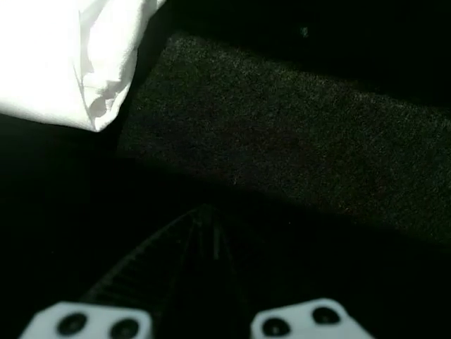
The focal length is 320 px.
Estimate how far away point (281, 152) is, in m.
0.198
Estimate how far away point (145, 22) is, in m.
0.182
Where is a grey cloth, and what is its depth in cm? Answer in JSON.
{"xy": [230, 116], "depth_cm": 19.6}
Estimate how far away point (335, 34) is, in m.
0.195
